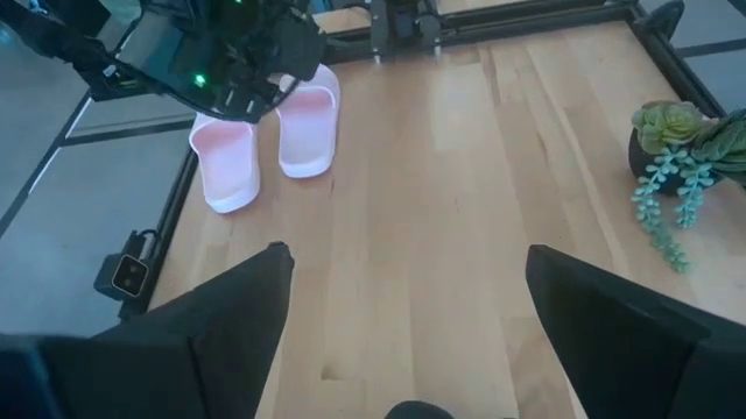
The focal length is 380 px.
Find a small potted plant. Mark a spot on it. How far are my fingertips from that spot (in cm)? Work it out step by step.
Where the fingertips would meet: at (408, 271), depth ≈ 10.9 cm
Small potted plant: at (688, 147), depth ≈ 38.2 cm
Ahead = object depth - fingertip depth = 38.2 - 10.9 = 27.3 cm
Right of the fingertips ≈ 31.4 cm
Down from the fingertips ≈ -8.0 cm
Straight-line distance = √(ahead² + right² + down²) = √(27.3² + 31.4² + (-8.0)²) = 42.4 cm
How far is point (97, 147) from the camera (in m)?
1.901
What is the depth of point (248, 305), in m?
0.084
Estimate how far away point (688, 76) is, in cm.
50.9
